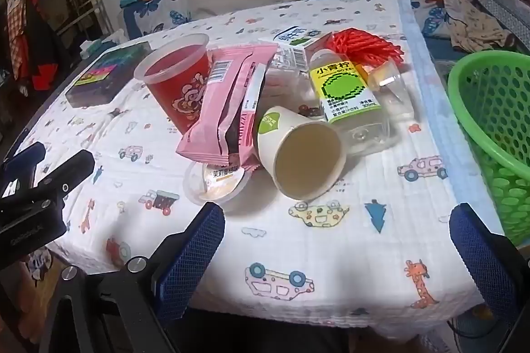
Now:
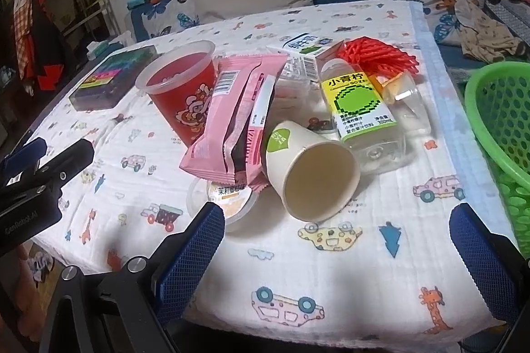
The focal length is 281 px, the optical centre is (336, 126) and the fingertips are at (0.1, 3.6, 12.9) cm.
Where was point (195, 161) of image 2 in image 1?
[191, 145]
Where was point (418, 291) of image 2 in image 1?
[404, 264]
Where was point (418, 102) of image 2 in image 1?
[402, 88]
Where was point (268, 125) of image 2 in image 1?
[259, 109]
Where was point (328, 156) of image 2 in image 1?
[315, 137]
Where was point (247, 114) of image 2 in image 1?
[240, 99]
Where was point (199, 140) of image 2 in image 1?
[194, 126]
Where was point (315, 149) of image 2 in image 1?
[302, 129]
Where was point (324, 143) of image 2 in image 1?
[311, 124]
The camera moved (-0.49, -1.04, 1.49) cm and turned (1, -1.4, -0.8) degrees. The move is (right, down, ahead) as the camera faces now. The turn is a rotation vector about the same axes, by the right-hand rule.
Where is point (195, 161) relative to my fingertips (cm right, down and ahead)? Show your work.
Match in image 1: (191, 145)
Lens distortion: too large to triangulate
Depth ~ 21.3 cm
Right of the camera ~ -11.8 cm
Down from the camera ~ 2.9 cm
From the fingertips = (right, down, depth) - fingertips = (-11.8, 2.9, 21.3) - (0.1, 3.6, 12.9) = (-11.9, -0.7, 8.4) cm
Is that point where the fingertips would close? no
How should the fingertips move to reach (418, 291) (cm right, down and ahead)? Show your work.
Match in image 1: (404, 264)
Lens distortion: too large to triangulate
Depth ~ 16.9 cm
Right of the camera ~ 5.9 cm
Down from the camera ~ 11.7 cm
From the fingertips = (right, down, depth) - fingertips = (5.9, 11.7, 16.9) - (0.1, 3.6, 12.9) = (5.8, 8.1, 4.0) cm
Is that point where the fingertips would close? no
